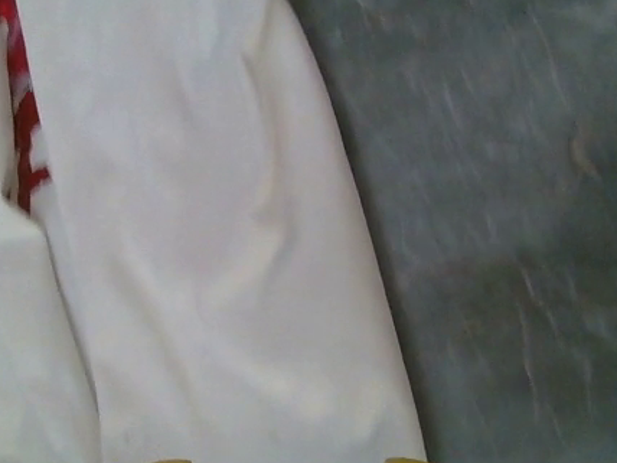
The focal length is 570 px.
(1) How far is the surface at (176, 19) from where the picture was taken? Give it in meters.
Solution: 0.165 m.
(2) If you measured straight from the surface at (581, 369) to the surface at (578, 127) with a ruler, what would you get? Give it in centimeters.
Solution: 5.2 cm.
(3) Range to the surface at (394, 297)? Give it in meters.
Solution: 0.143 m.
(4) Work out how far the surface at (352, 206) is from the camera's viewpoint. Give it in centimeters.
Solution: 14.4 cm.
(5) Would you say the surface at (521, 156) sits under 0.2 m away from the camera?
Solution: Yes.
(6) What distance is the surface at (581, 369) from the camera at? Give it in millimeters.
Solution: 124 mm.
